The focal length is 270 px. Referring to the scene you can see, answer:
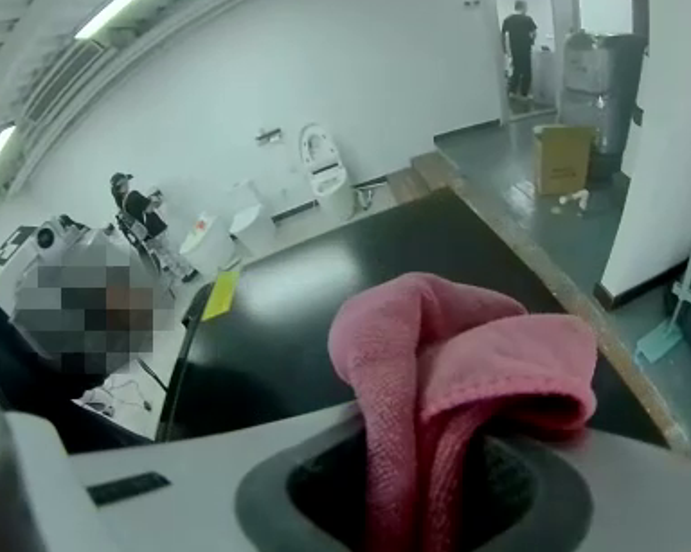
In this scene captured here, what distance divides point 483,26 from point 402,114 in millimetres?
1443

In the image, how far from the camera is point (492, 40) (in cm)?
219.4

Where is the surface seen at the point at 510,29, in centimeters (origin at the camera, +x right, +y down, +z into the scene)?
(169.6, -286.5, 203.0)

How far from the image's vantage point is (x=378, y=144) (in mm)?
3049

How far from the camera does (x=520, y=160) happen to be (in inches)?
79.17

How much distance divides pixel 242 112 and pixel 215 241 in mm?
1525

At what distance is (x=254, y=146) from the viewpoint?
9.983 ft

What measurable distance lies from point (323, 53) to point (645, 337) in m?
3.50

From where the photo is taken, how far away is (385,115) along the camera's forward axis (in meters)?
2.83

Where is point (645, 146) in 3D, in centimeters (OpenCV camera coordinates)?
(88.3, -40.5, 45.4)

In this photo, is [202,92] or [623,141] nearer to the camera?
[623,141]

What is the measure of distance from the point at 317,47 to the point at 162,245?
3248 mm

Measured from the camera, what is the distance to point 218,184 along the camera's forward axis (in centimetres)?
328.8

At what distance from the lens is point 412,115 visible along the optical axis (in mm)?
2832

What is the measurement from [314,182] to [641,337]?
10.176ft

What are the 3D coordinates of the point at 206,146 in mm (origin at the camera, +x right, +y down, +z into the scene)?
(-1694, -1474, 2987)

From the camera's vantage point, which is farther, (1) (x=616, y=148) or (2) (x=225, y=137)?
(2) (x=225, y=137)

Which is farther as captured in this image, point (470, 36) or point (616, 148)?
point (470, 36)

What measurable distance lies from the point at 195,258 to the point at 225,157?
123.0 cm

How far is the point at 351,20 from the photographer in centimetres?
217.3

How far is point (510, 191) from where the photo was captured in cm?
176.7
